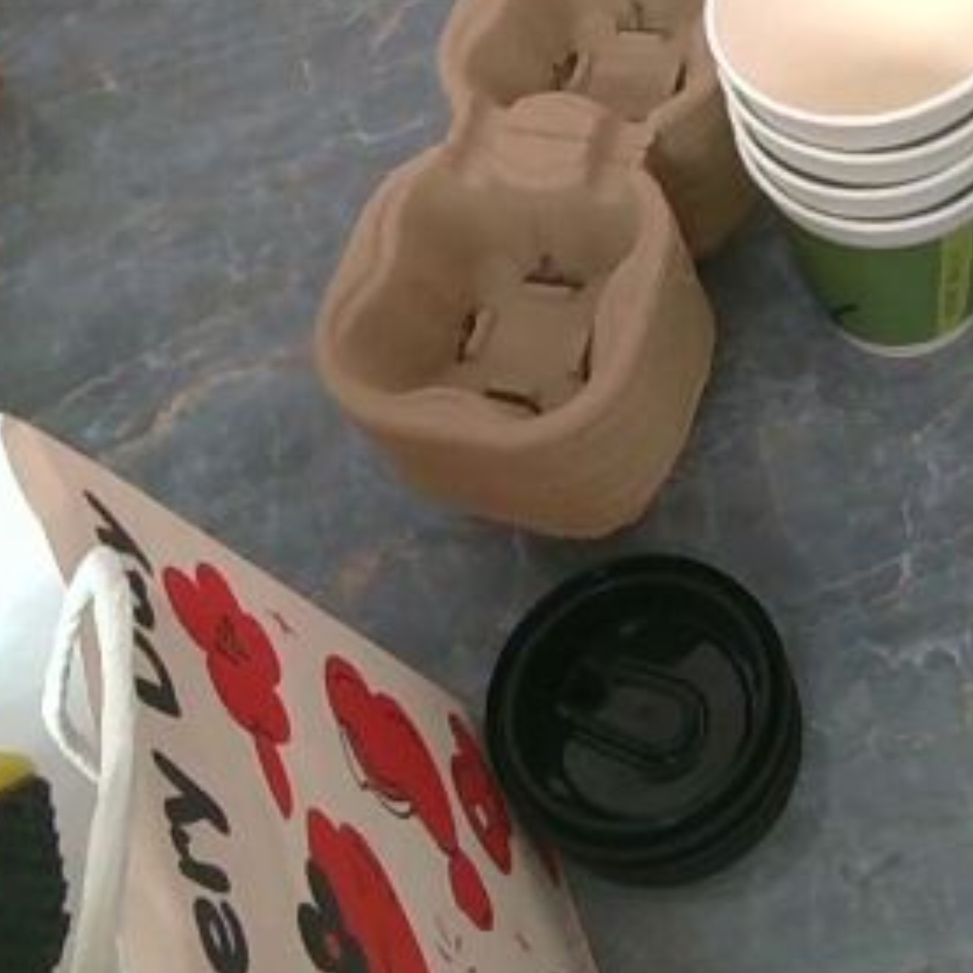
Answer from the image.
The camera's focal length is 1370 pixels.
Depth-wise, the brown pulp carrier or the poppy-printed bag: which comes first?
poppy-printed bag
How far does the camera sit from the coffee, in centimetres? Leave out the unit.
41.3
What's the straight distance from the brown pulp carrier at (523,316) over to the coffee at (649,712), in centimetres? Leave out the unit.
13.3
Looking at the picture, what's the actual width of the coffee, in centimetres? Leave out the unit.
9.0
